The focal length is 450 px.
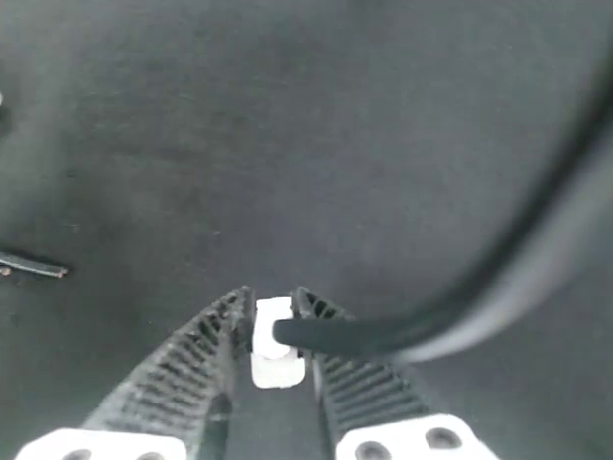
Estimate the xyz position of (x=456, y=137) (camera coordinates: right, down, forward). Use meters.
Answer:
(0.065, -0.040, 0.196)

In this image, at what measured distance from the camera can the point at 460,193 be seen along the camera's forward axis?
0.194m

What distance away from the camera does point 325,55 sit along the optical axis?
0.636 ft

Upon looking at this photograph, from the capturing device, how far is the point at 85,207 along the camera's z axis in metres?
0.179

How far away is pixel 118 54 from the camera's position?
18.6 cm

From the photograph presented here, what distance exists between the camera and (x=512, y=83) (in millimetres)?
201

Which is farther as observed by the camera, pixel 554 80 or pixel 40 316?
pixel 554 80

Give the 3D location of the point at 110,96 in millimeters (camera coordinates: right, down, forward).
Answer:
(-80, -55, 184)

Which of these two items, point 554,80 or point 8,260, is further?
point 554,80

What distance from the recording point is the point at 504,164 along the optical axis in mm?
197

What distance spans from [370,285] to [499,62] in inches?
4.50

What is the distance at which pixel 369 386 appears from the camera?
9.0cm

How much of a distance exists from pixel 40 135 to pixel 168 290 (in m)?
0.081

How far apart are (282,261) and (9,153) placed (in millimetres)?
117

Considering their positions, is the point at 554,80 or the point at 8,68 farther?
the point at 554,80

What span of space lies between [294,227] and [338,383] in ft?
0.328

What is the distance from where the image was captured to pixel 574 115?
202 millimetres

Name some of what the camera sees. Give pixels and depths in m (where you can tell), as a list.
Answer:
- black cable (454,303)
- small white plug (277,370): 0.120 m
